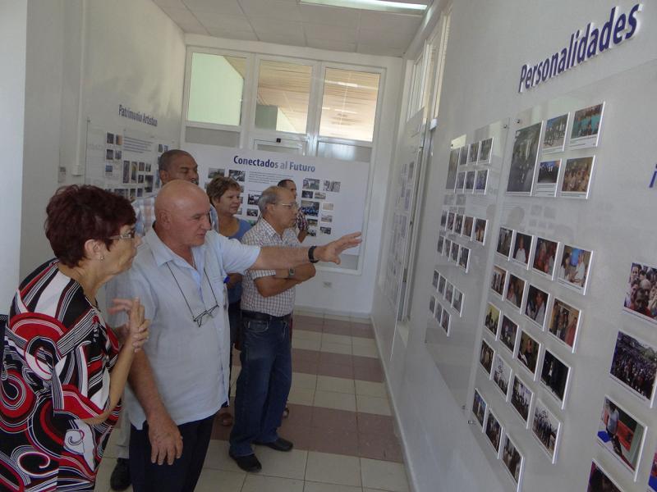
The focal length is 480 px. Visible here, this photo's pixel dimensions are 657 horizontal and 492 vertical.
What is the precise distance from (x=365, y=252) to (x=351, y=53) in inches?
107

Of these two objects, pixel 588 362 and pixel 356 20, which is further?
pixel 356 20

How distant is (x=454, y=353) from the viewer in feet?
7.06

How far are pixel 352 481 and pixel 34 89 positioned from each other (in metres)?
3.24

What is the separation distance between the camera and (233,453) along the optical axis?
2.98m

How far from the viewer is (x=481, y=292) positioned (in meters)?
1.87

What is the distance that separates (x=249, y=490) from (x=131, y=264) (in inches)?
71.2

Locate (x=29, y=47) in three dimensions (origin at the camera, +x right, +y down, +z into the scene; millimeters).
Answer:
(-1888, -1259, 3033)

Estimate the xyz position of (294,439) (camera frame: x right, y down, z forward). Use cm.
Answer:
(-24, 136, 336)

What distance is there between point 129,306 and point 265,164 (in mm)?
4721

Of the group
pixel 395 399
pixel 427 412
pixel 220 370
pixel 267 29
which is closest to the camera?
pixel 220 370

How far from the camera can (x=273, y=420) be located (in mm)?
3150

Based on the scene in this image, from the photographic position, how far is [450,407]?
223 cm

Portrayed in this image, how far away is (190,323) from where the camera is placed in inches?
69.2

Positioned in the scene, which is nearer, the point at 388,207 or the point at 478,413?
the point at 478,413

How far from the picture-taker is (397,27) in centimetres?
523

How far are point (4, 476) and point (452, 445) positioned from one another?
169 cm

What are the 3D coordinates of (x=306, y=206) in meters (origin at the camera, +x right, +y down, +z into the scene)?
(-0.28, -0.52, 6.25)

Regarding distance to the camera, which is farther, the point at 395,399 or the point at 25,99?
the point at 395,399

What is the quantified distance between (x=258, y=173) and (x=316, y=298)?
79.7 inches

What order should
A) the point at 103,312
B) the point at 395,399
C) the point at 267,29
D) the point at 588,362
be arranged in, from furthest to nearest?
the point at 267,29 → the point at 103,312 → the point at 395,399 → the point at 588,362

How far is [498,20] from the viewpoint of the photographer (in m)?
2.15

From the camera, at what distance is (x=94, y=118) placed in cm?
416
